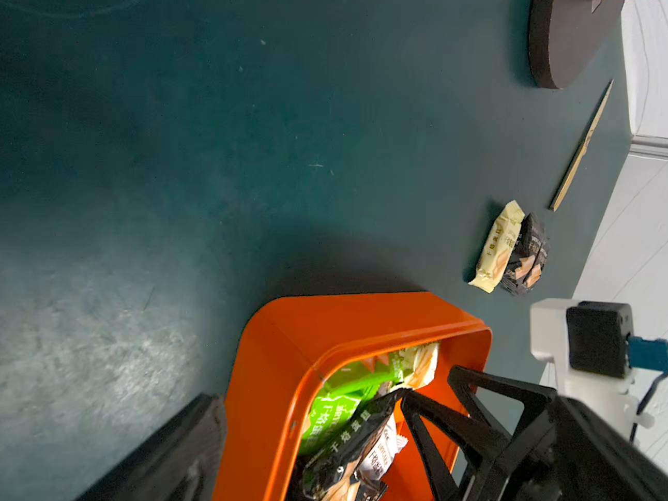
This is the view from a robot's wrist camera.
<question>Which is further into the scene, the point at [144, 468] or the point at [287, 111]?</question>
<answer>The point at [287, 111] is the farther one.</answer>
<question>i need the depth for the point at [318, 56]
A rough figure will do.</question>
<answer>Approximately 6 inches.</answer>
<question>From this vantage point, how far off is the point at [88, 462]? A rough figure will do.</question>
<answer>7 inches or so.</answer>
<question>Check whether the distance from the camera to the point at [123, 144] exceeds 3 inches. (Y/N)</question>
<answer>Y</answer>
<question>does the camera sit more than 9.2 inches from the point at [590, 369]
(Y/N)</question>
<answer>N</answer>
<question>Depth of the point at [41, 267] from the viewer? A rough figure will do.</question>
<answer>That's 5 inches.</answer>
